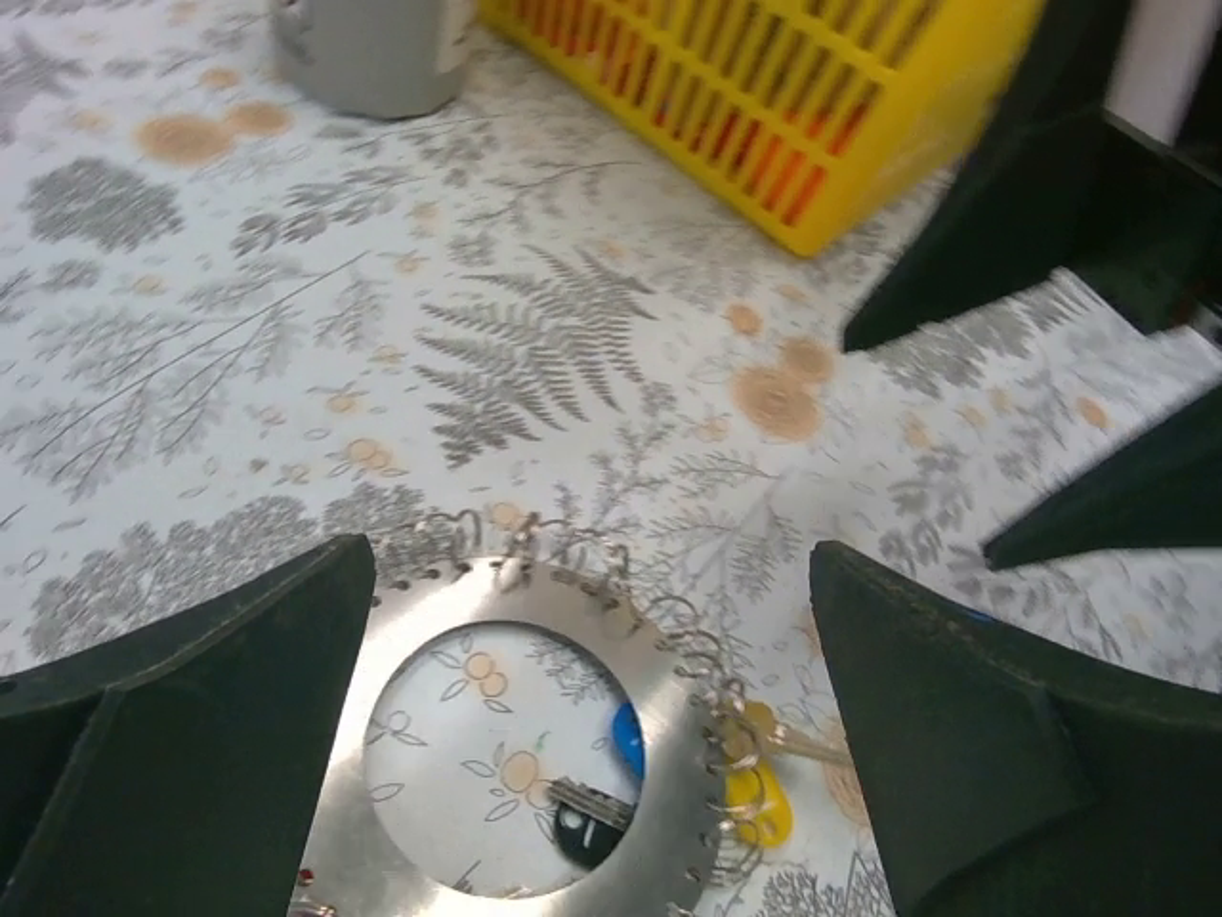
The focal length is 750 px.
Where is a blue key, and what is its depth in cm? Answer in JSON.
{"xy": [625, 730], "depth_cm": 24.6}
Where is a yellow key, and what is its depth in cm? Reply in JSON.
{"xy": [770, 826], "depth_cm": 24.5}
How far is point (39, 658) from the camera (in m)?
0.217
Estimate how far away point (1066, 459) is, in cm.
40.2
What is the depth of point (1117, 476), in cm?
16.4
